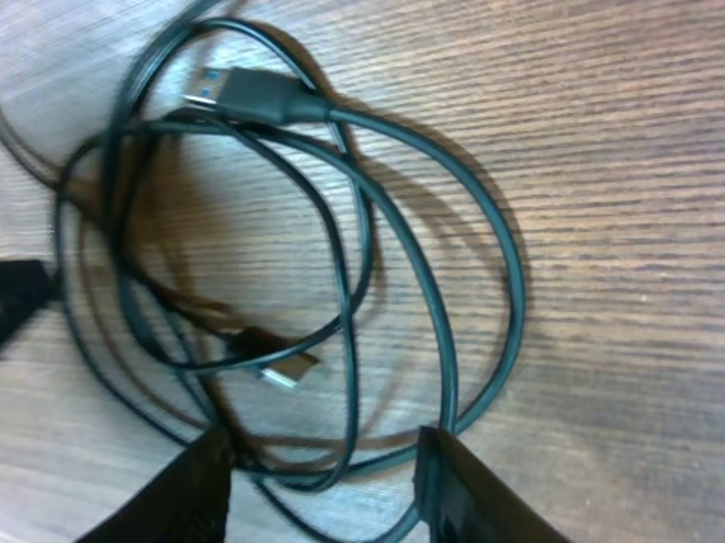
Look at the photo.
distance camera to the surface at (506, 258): 13 centimeters
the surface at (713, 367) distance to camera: 12 centimeters
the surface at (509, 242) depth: 13 centimeters
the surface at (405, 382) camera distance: 16 centimeters
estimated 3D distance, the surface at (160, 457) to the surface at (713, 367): 20 centimeters
